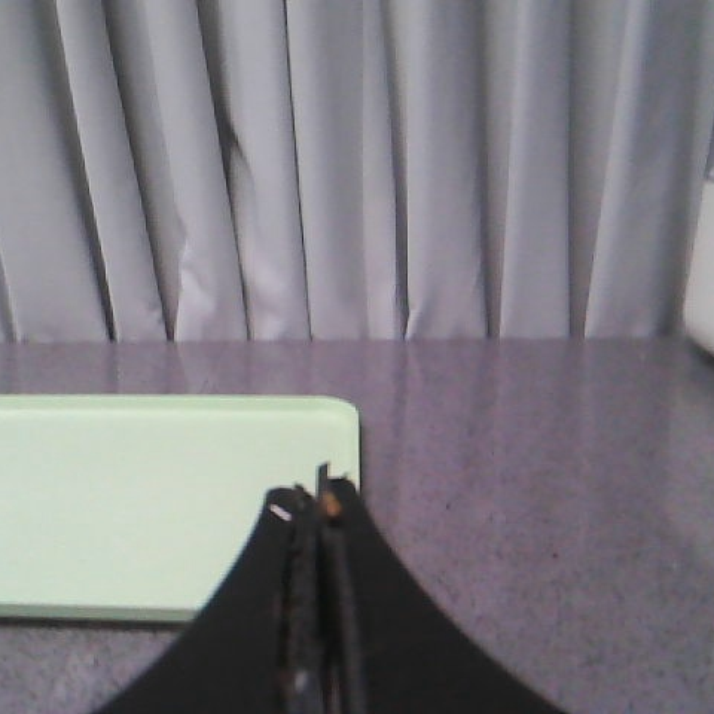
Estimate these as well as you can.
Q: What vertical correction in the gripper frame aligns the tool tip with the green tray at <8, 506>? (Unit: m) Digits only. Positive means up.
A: -0.181
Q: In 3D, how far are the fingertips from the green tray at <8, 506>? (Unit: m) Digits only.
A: 0.382
